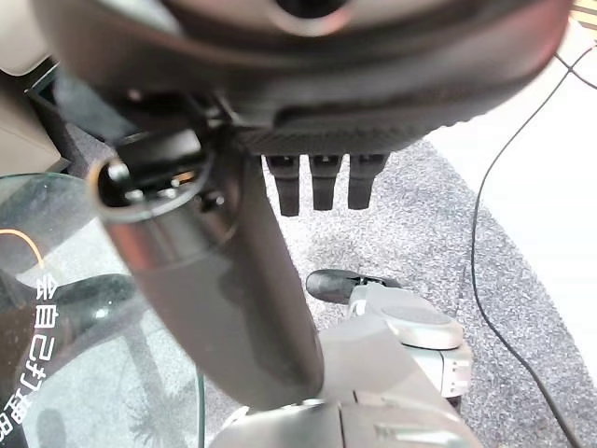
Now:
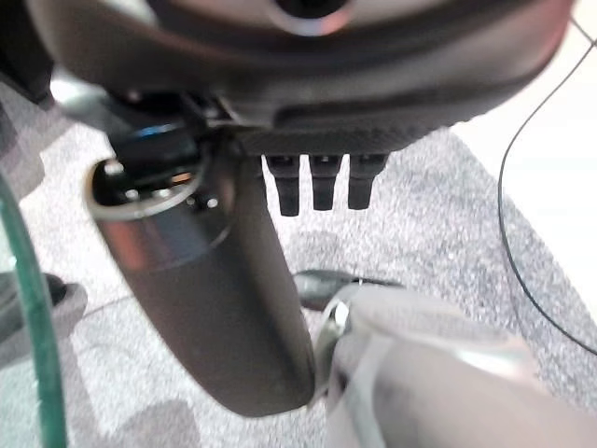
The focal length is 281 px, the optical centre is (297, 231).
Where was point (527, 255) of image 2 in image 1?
[500, 256]
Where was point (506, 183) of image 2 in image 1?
[484, 196]
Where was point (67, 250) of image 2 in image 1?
hidden
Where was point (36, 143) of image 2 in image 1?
hidden
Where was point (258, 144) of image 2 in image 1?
on the gripper
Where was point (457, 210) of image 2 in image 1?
[442, 220]
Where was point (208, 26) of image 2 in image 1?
on the gripper
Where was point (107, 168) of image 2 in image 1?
on the gripper
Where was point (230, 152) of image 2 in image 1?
on the gripper
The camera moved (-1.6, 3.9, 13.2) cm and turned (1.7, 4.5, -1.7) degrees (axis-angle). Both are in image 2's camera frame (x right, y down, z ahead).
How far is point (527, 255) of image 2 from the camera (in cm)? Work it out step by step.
Match in image 1: (500, 256)
Lens distortion: small
Corrected for the turn = (500, 256) rotated by (-1.7, -4.5, 1.7) degrees = (468, 268)
Shift in x = 468 − 527 = -59 px
Pixels from centre = 468 − 297 = 171 px
Depth = (focal length × move right − pixels from centre × move ahead) ÷ shift = (281 × (-1.6) − 171 × 13.2) ÷ (-59) = (-449.6 − 2257.2) ÷ (-59) = -2706.8 ÷ (-59) = 45.9 cm
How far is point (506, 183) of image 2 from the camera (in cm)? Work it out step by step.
Match in image 1: (484, 196)
Lens distortion: small
Corrected for the turn = (484, 196) rotated by (-1.7, -4.5, 1.7) degrees = (454, 211)
Shift in x = 454 − 506 = -52 px
Pixels from centre = 454 − 297 = 157 px
Depth = (focal length × move right − pixels from centre × move ahead) ÷ shift = (281 × (-1.6) − 157 × 13.2) ÷ (-52) = (-449.6 − 2072.4) ÷ (-52) = -2522 ÷ (-52) = 48.5 cm
